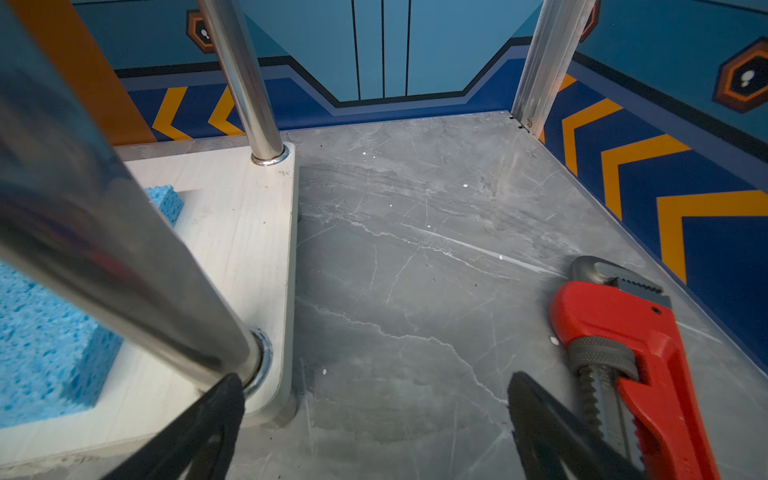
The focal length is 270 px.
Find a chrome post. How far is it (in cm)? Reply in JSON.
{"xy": [225, 24], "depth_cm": 15.7}
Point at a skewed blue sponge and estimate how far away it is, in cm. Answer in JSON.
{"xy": [60, 349], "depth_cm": 11.1}
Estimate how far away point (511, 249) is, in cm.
23.6
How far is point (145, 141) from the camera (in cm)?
42.6
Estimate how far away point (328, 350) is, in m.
0.19
